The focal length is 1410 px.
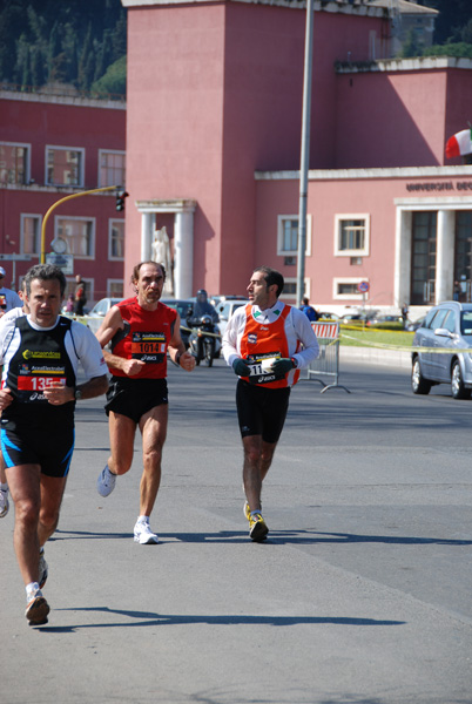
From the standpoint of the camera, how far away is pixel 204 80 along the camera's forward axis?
219ft

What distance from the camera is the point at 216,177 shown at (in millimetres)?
66188

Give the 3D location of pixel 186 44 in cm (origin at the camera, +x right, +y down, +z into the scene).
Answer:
(-240, -1481, 6756)

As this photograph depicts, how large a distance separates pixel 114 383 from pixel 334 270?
54775 millimetres

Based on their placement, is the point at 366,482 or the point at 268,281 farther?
the point at 366,482

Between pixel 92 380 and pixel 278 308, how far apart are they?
3093 millimetres

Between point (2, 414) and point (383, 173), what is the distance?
188 feet

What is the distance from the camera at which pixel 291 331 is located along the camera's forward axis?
1011 cm

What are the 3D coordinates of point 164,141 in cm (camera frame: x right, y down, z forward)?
(-344, -1020, 6806)

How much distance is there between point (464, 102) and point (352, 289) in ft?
37.5

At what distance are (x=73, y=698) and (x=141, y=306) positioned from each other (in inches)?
177

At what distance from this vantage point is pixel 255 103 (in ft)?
220

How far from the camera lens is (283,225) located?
66562 mm

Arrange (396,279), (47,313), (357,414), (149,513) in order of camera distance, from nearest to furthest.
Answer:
(47,313)
(149,513)
(357,414)
(396,279)

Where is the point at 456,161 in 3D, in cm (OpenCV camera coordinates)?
(1070, -927, 6831)

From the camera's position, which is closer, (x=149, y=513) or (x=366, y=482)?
(x=149, y=513)

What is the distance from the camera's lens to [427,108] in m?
67.6

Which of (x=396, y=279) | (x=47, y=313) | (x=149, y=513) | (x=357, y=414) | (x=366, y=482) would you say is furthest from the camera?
(x=396, y=279)

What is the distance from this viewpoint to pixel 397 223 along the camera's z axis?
62.6 metres

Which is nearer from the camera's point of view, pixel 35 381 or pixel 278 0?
pixel 35 381

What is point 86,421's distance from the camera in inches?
733

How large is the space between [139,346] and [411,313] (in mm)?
52448

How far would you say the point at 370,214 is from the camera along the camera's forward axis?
6378 centimetres
